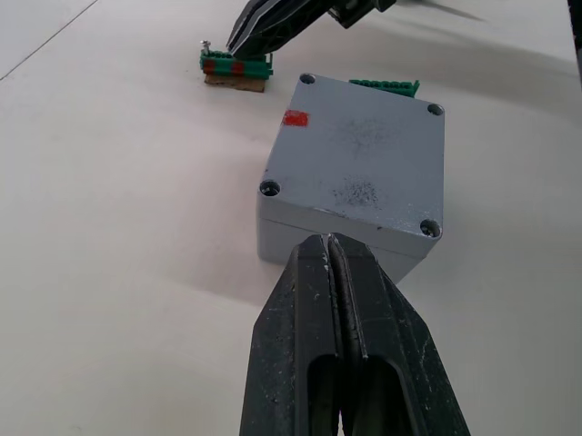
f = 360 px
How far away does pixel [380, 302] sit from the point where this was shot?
It's 2.5 in away.
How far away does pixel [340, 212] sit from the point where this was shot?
It's 4.7 in away.
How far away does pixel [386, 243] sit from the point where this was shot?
It's 5.0 in away.
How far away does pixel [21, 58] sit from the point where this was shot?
It's 8.6 in away.
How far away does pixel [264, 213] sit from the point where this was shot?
It's 5.1 in away.
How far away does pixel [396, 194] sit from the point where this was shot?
It's 5.0 in away.
